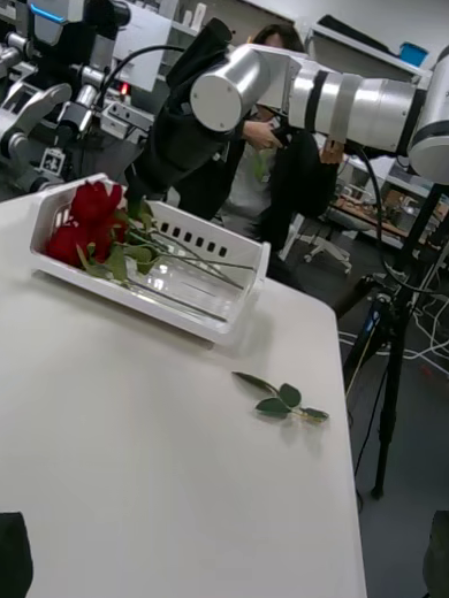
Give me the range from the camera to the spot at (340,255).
423.1 cm
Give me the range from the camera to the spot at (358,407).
209.9 cm
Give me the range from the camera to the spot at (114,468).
44.5 cm
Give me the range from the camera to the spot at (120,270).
72.0 cm
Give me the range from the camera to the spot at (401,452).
195.6 cm
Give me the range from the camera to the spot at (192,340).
70.9 cm
